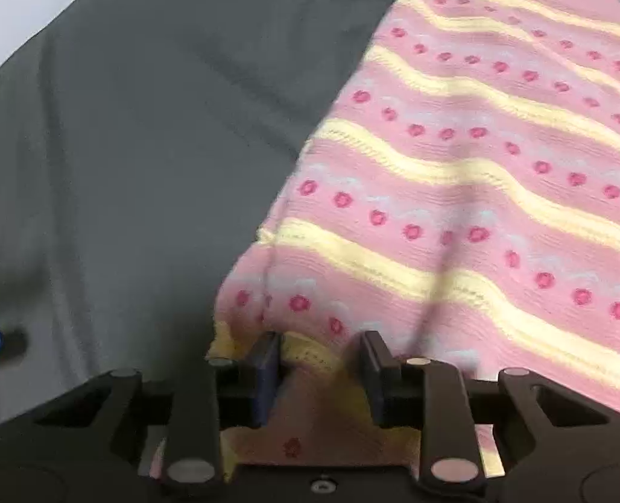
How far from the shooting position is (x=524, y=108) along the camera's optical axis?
7.26 inches

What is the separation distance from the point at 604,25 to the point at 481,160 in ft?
0.50

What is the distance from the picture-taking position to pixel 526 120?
181mm

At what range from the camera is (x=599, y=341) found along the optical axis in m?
0.13

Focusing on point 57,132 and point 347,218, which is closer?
point 347,218

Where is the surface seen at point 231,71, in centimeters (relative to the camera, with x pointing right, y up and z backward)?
(-5.0, 11.4, -26.9)

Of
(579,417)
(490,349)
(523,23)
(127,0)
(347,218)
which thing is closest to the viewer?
(579,417)

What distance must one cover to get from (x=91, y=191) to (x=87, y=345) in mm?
99

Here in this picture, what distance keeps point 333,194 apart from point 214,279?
0.07 m

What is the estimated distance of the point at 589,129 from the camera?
171 millimetres

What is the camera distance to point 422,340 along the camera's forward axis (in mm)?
147

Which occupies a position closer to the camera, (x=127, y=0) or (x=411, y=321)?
(x=411, y=321)

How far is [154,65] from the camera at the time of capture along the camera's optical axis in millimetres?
299

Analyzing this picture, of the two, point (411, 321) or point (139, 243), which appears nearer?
point (411, 321)

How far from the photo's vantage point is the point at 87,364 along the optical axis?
0.628ft

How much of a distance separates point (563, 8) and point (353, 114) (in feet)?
0.54

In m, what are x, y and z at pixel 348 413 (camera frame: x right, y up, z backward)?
(0.012, -0.051, -0.134)

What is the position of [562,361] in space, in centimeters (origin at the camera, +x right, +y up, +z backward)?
(8.6, -3.8, -13.5)

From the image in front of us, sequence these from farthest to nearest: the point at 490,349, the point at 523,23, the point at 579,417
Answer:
the point at 523,23 > the point at 490,349 > the point at 579,417

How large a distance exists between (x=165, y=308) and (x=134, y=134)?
0.421 feet

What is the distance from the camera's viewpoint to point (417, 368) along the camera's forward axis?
0.10 m

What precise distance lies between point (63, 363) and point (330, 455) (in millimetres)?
144

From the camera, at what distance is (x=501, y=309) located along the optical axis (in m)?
0.14
